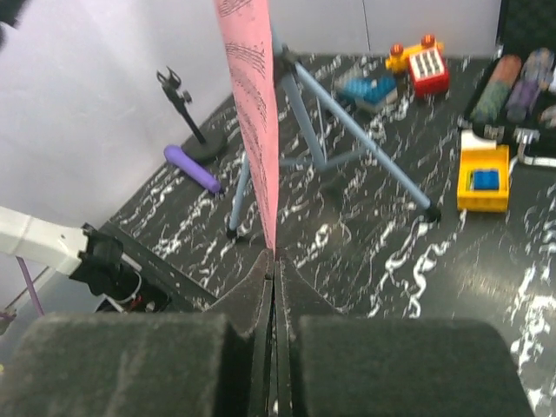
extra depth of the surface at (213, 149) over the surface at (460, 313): 40 centimeters
